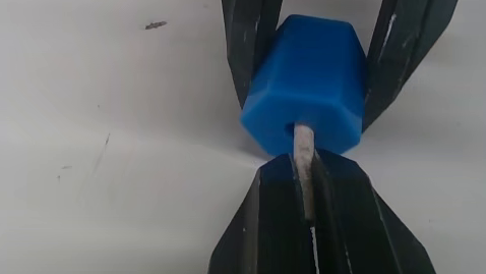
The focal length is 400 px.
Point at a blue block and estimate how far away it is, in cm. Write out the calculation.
Pixel: (309, 81)
Endpoints: (252, 83), (364, 90)
Size in the image = sqrt((364 - 252)**2 + (90 - 83)**2) = 112 px
Physical size ~ 3.0 cm
Distance from the camera = focal length * physical size / size in the image = 400 * 3.0 / 112 = 10.7 cm
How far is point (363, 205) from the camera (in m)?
0.069
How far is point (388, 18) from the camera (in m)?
0.096
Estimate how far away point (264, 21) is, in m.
0.106
